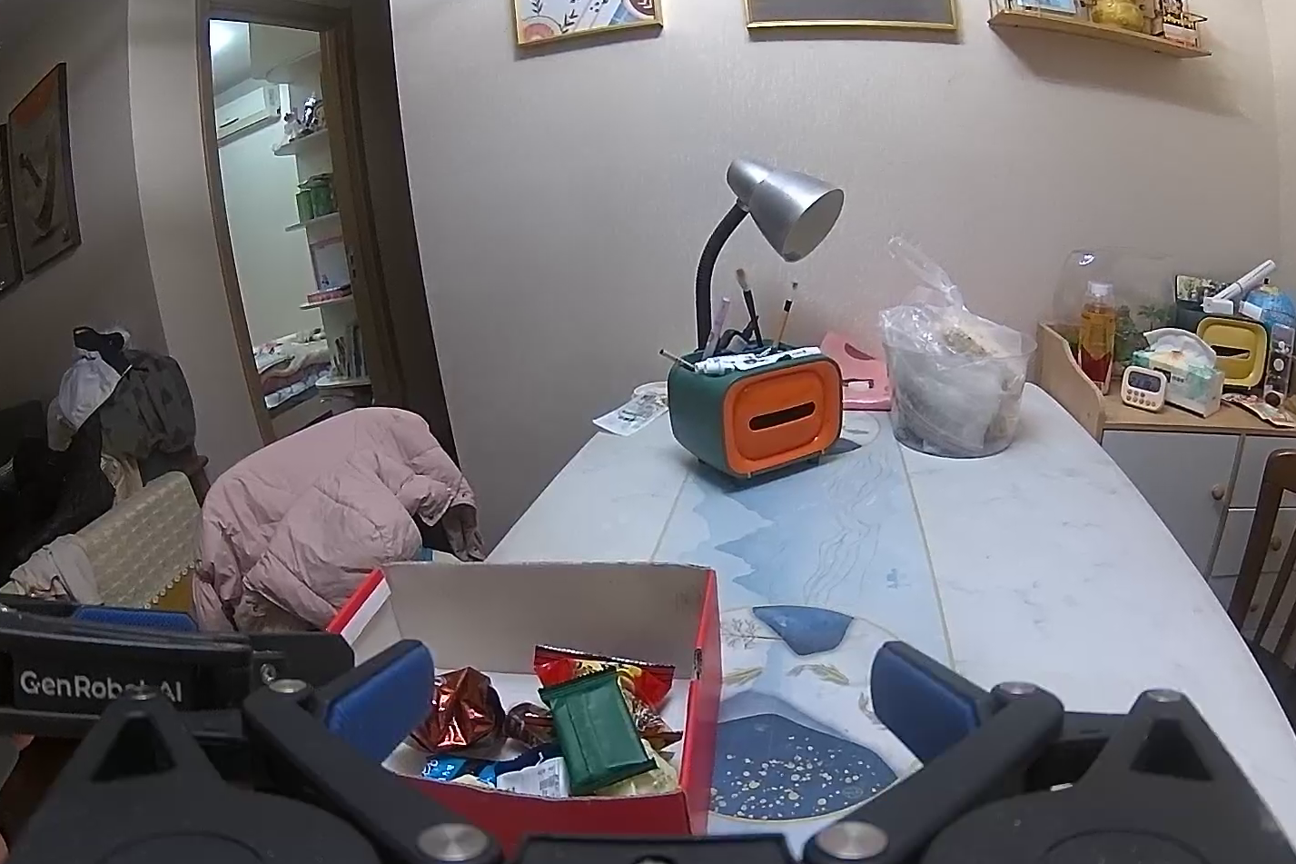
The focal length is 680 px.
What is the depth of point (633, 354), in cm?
132.6
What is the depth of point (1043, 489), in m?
0.742
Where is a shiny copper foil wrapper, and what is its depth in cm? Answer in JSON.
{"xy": [465, 718], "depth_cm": 43.2}
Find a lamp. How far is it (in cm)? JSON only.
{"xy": [793, 209], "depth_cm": 87.5}
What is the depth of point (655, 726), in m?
0.430
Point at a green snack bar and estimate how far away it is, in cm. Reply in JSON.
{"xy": [596, 729], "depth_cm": 39.2}
